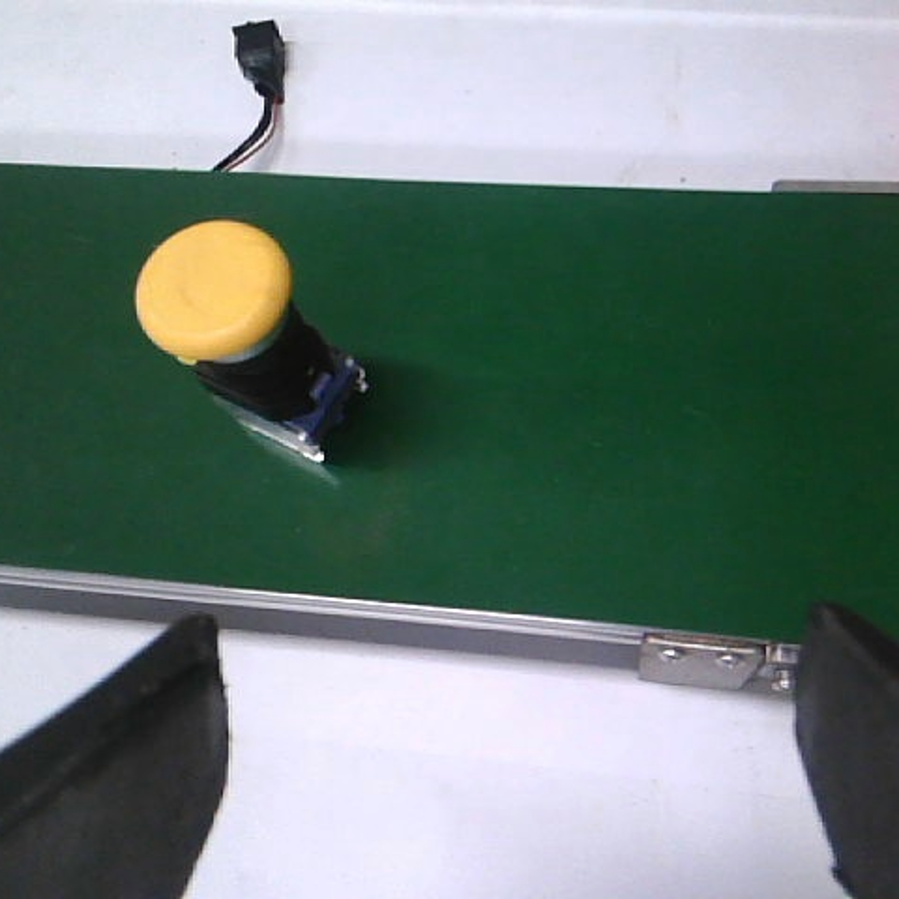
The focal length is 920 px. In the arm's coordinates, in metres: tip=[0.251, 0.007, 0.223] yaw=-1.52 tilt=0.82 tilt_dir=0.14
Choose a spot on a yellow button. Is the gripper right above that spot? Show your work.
Yellow button: pixel (216, 285)
Spot straight below the gripper: (597, 807)
Error right in the image ≈ -0.075 m
Error up in the image ≈ 0.102 m
Image right, in the arm's axes = (cos(yaw), sin(yaw)) = (cos(-1.52), sin(-1.52)) = (0.051, -0.999)
Image up, in the arm's axes = (-sin(yaw), cos(yaw)) = (0.999, 0.051)
Move = error right · image right + error up · image up = -0.075 · (0.051, -0.999) + 0.102 · (0.999, 0.051) = (0.098, 0.080) m
Goal = tip + move = (0.251, 0.007) + (0.098, 0.080) = (0.349, 0.087) m
Distance to move = √(0.098² + 0.080²) = 0.127 m
Lined up (within 0.02 m)? 0.127 ≥ 0.02, so no
